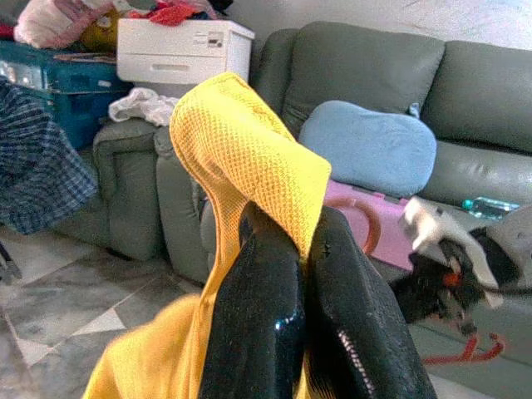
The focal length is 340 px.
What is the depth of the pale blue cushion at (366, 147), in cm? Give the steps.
Actual size: about 25.9 cm
Edge pixels: (357, 185), (376, 112)
Size in the image = sqrt((376 - 357)^2 + (185 - 112)^2) = 75 px
Depth = focal length * actual size / size in the image = 340 * 25.9 / 75 = 117.4 cm
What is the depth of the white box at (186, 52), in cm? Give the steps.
Actual size: about 43.5 cm
Edge pixels: (117, 51), (249, 54)
Size in the image = sqrt((249 - 117)^2 + (54 - 51)^2) = 132 px
Depth = focal length * actual size / size in the image = 340 * 43.5 / 132 = 112.0 cm
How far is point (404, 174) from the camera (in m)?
1.084
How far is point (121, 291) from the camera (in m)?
1.117
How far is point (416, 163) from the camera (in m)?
1.085
